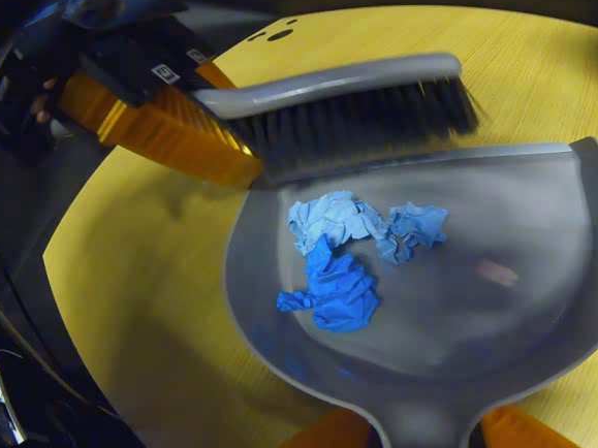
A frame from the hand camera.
Operator: Is point (339, 310) more in the foreground than point (340, 61)? Write 1 for yes and 0 for no.
Robot: 1
Operator: How far is point (439, 258) from where the picture was taken, in millimetres? Roughly is fine.
Robot: ~163 mm
Operator: How far into the scene is point (215, 356), counting from the camera, in millimetres? Roughly is fine.
Robot: ~217 mm
Operator: Would point (165, 340) be farther from the viewpoint than point (359, 332)? Write 1 for yes and 0 for no.
Robot: 1
Operator: How much distance separates the camera from point (302, 411), in millimetres? Roughly is fine.
Robot: ~168 mm
Operator: How far is point (339, 310) from point (165, 340), in millimetres? Roughly is fine.
Robot: ~170 mm
Operator: If you stretched a string from point (359, 332) straight to point (439, 258), how long would it be, in millimetres? Roughly is fine.
Robot: ~63 mm
Operator: Please determine how far apart point (340, 61) and point (302, 411) are. (Unit: millimetres) Roughly is fine.
Robot: ~409 mm
